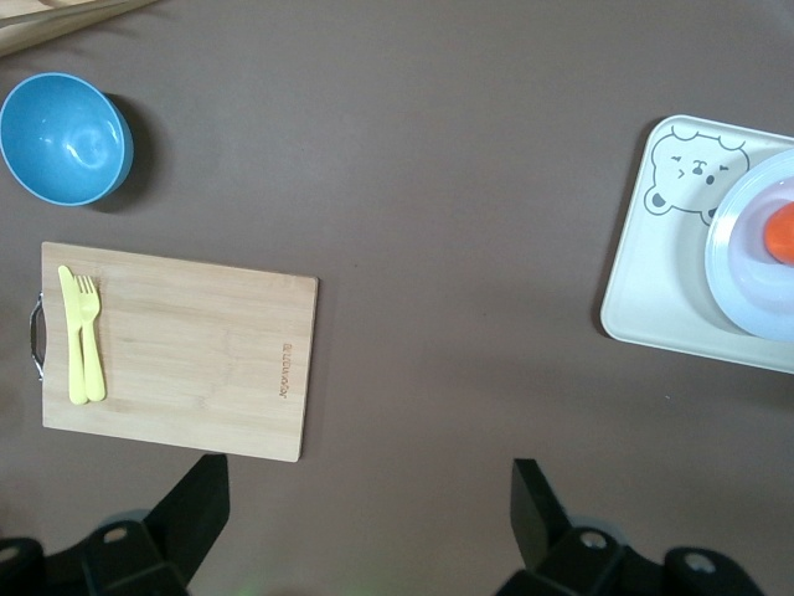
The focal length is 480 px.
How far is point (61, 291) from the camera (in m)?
0.57
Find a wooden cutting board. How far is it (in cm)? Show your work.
Location: (205, 344)
Opposite edges: (46, 335), (308, 370)
Apparent span = sqrt((308 - 46)^2 + (370 - 335)^2) = 264 px
Physical span ≈ 32.6 cm
Distance = focal length * physical span / apparent span = 480 * 32.6 / 264 = 59.3 cm
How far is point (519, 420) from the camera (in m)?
0.61
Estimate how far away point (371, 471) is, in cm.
62.7
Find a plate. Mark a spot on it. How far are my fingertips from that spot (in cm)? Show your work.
Where the fingertips would meet: at (370, 485), depth ≈ 16.4 cm
Plate: at (751, 284), depth ≈ 57.6 cm
Ahead = object depth - fingertip depth = 57.6 - 16.4 = 41.2 cm
Right of the fingertips ≈ 43.4 cm
Down from the fingertips ≈ -8.4 cm
Distance = sqrt(ahead^2 + right^2 + down^2) = sqrt(41.2^2 + 43.4^2 + (-8.4)^2) = 60.4 cm
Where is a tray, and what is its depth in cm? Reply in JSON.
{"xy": [660, 304], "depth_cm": 58.1}
